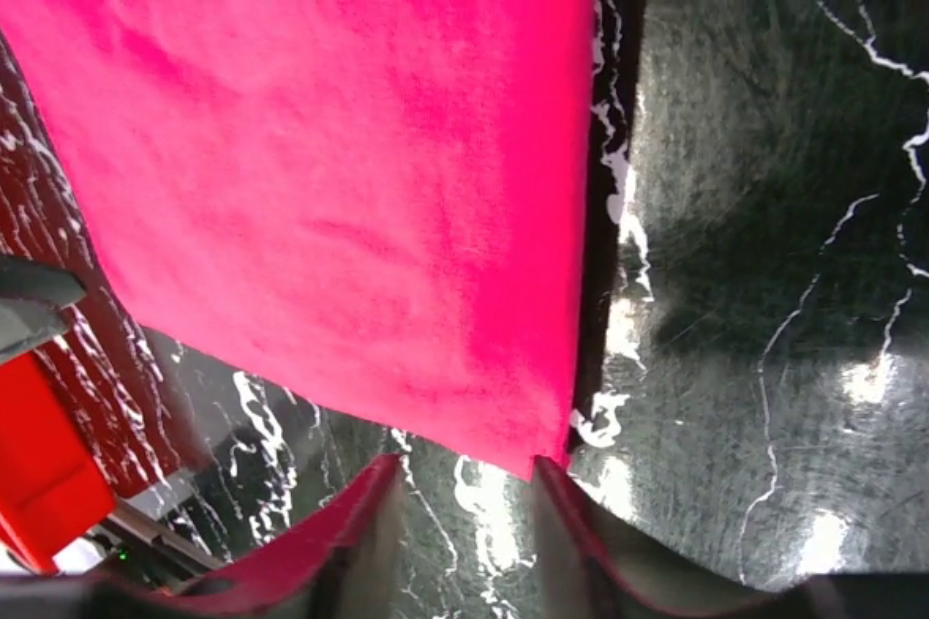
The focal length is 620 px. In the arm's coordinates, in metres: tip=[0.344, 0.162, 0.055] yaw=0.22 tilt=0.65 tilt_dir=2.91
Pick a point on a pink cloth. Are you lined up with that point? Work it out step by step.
Pink cloth: at (329, 190)
Where the gripper would land if lowered straight down: (531, 400)
Offset right in the image ≈ -0.060 m
Offset up in the image ≈ 0.050 m
Image right, in the arm's axes = (cos(yaw), sin(yaw)) = (cos(0.22), sin(0.22)) = (0.976, 0.218)
Image up, in the arm's axes = (-sin(yaw), cos(yaw)) = (-0.218, 0.976)
Move = offset right * image right + offset up * image up = -0.060 * (0.976, 0.218) + 0.050 * (-0.218, 0.976) = (-0.069, 0.036) m
Goal = tip + move = (0.344, 0.162) + (-0.069, 0.036) = (0.275, 0.198) m
Distance to move = sqrt((-0.069)^2 + 0.036^2) = 0.078 m
Lined up (within 0.02 m)? 0.078 >= 0.02, so no
